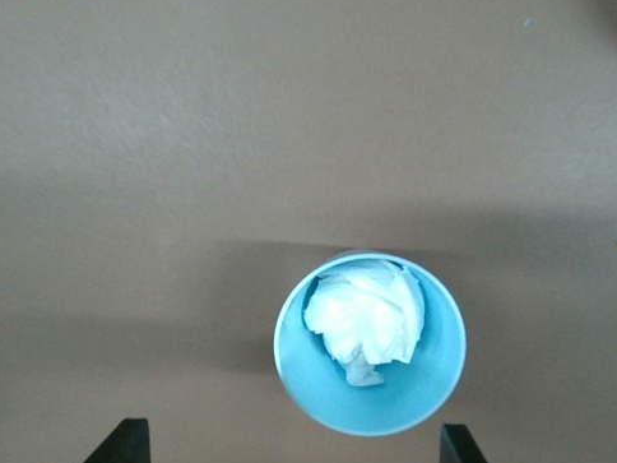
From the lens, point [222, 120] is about 0.26 metres away.
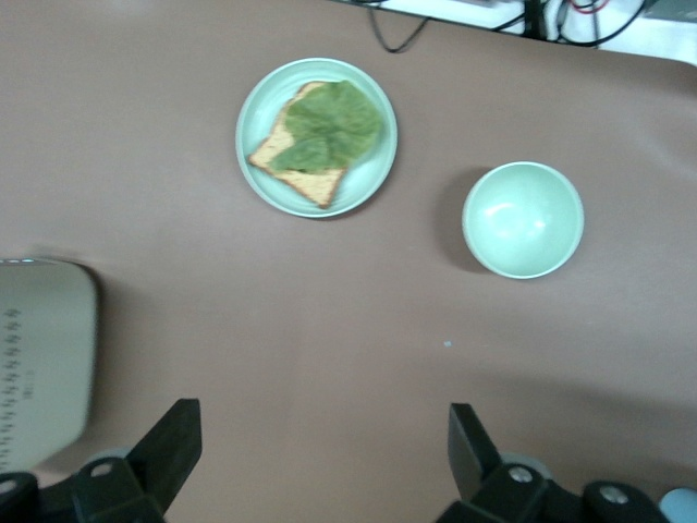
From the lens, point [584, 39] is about 0.53 metres away.
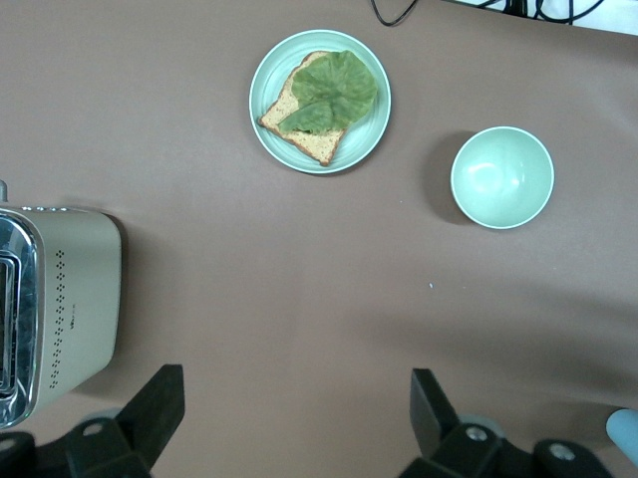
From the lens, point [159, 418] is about 0.13 metres away.
